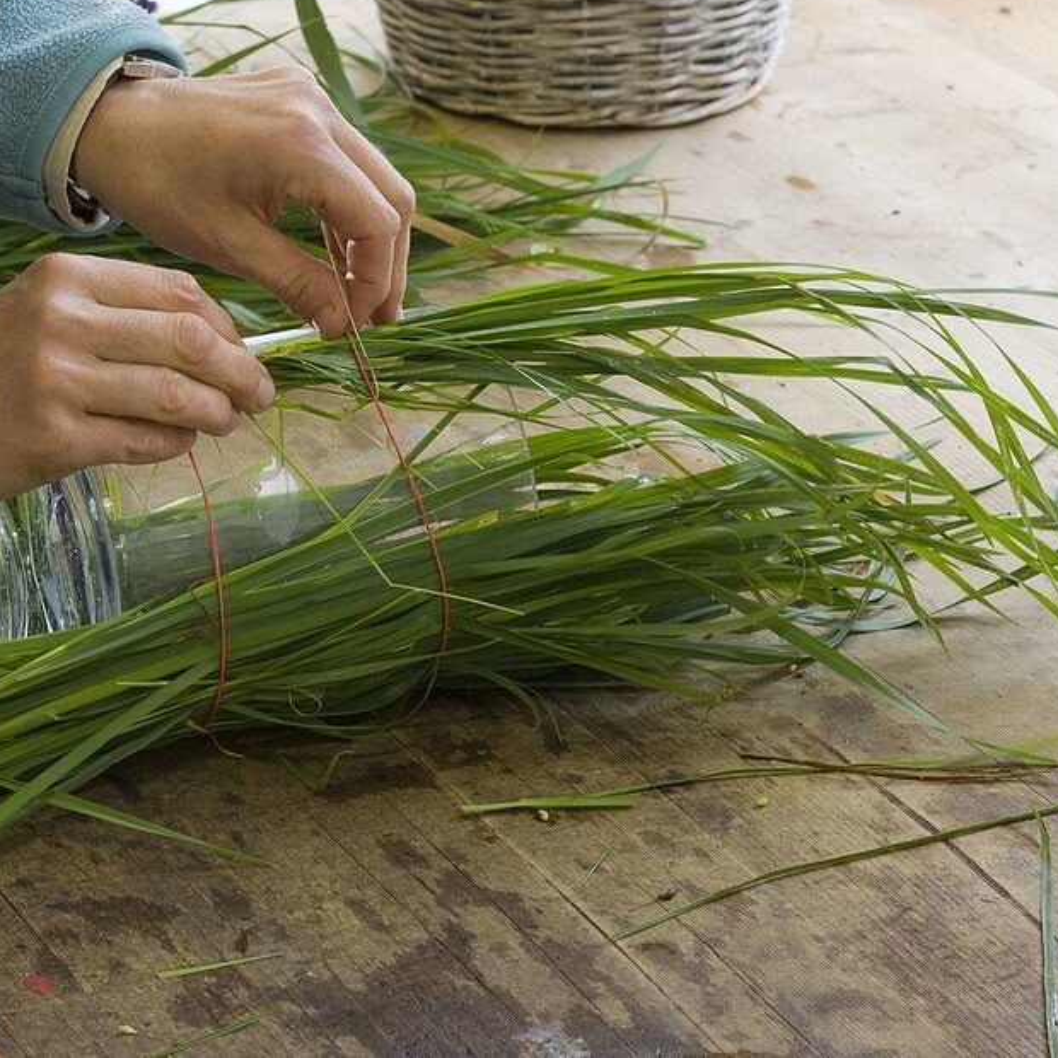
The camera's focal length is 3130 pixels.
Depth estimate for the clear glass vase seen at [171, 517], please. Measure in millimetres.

About 1085 millimeters.

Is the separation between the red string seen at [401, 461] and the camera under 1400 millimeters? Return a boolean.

True

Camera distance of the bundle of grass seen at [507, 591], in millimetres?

About 1091 millimeters.

